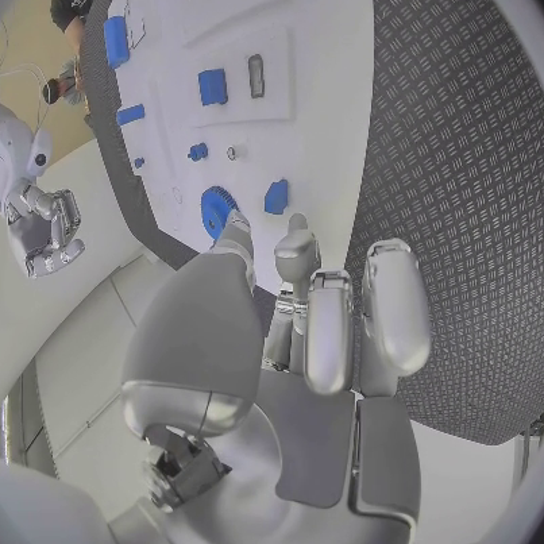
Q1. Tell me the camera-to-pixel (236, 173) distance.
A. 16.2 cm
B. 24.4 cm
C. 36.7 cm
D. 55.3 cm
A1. A. 16.2 cm

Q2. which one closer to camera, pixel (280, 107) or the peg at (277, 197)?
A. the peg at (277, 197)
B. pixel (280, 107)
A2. B. pixel (280, 107)

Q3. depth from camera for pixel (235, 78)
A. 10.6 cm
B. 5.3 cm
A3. A. 10.6 cm

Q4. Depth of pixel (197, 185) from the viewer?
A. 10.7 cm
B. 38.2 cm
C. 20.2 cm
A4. C. 20.2 cm

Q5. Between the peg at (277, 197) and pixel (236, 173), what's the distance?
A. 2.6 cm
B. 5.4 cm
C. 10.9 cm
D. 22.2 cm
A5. B. 5.4 cm

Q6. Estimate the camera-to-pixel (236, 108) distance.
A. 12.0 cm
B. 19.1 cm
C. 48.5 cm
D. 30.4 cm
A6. A. 12.0 cm

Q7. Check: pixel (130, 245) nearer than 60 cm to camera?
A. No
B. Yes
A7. A. No

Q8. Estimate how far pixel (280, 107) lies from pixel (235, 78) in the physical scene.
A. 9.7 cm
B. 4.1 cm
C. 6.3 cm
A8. B. 4.1 cm

